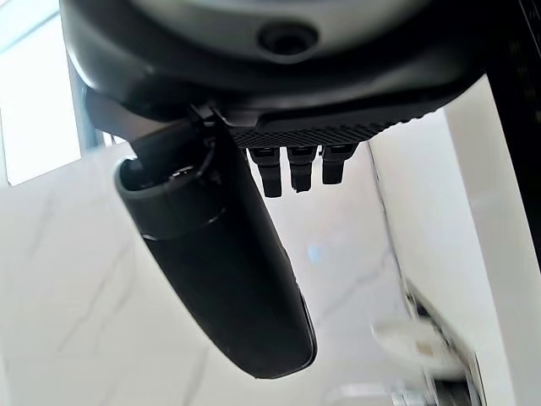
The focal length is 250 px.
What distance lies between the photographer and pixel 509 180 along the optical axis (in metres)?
0.21

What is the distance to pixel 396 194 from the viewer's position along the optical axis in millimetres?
554

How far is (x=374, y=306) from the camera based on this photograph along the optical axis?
0.73m

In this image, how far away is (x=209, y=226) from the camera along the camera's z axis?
6.4cm

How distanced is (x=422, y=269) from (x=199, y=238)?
52.7 centimetres

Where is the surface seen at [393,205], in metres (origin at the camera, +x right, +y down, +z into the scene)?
(0.308, -0.015, 0.630)

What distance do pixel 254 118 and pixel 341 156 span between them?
3.29 inches

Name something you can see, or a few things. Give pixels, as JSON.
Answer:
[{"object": "white marbled wall", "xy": [75, 278]}]

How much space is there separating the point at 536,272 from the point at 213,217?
277 mm

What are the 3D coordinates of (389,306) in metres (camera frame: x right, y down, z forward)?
(0.337, 0.267, 0.713)

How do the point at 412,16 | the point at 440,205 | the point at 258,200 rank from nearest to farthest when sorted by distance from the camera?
the point at 412,16 → the point at 258,200 → the point at 440,205

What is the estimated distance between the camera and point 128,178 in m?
0.06

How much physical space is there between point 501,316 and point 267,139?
0.27 m

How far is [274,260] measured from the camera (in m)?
0.08

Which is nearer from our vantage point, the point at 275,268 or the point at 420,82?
the point at 420,82

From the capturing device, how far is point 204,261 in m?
0.07

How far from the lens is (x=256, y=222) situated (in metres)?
0.07

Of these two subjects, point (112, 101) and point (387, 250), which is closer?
point (112, 101)
